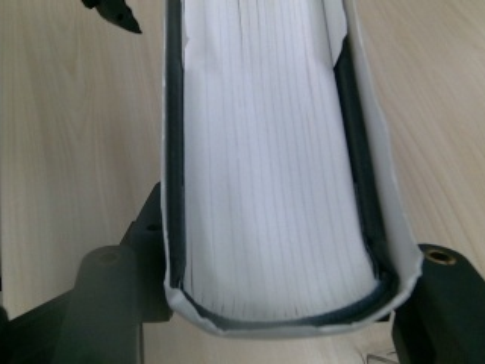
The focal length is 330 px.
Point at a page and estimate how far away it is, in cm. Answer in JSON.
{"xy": [279, 267], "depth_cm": 7.2}
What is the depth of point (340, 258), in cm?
7.2
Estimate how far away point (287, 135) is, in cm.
7.9
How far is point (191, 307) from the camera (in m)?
0.07
